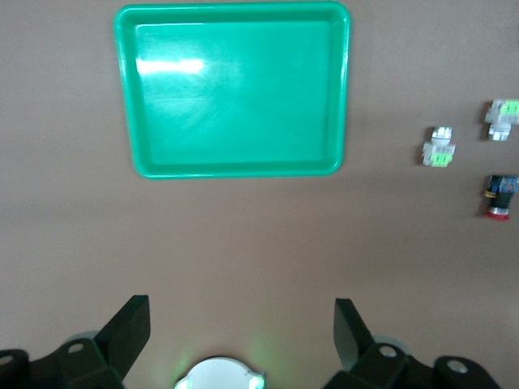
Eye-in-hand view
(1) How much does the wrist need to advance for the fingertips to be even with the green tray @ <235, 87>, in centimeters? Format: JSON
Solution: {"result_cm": 34.6}
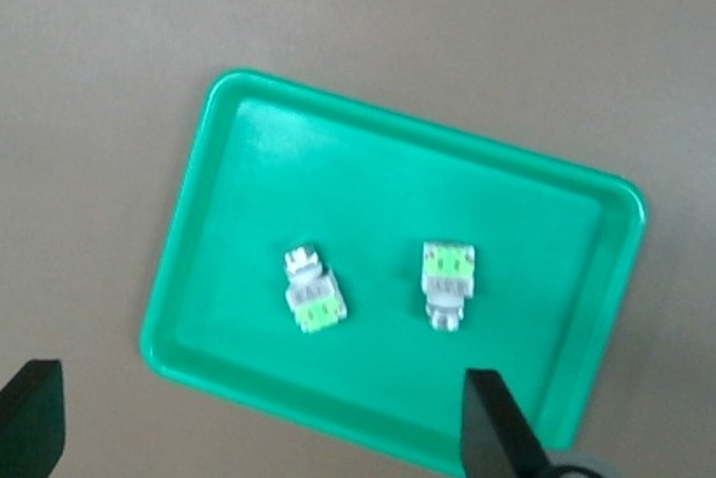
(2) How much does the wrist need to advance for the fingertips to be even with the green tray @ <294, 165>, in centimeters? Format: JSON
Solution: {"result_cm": 37.5}
